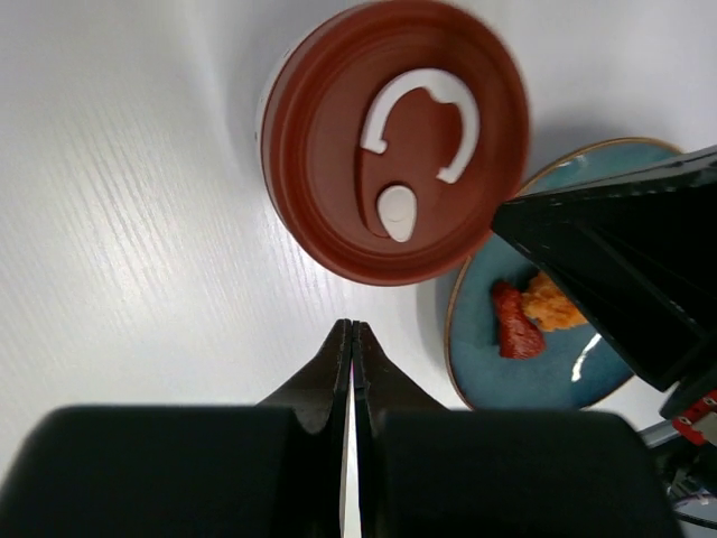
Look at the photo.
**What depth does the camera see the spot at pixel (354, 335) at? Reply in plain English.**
The scene depth at the spot at pixel (354, 335) is 12.2 cm.

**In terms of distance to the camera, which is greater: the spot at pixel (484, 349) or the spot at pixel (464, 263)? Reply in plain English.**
Between the spot at pixel (484, 349) and the spot at pixel (464, 263), the more distant from the lens is the spot at pixel (484, 349).

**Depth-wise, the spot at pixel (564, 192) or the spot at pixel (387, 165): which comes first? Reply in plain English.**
Depth-wise, of the spot at pixel (564, 192) and the spot at pixel (387, 165), the nearer is the spot at pixel (564, 192).

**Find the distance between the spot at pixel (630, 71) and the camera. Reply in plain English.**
In camera coordinates, the spot at pixel (630, 71) has a depth of 26.3 cm.

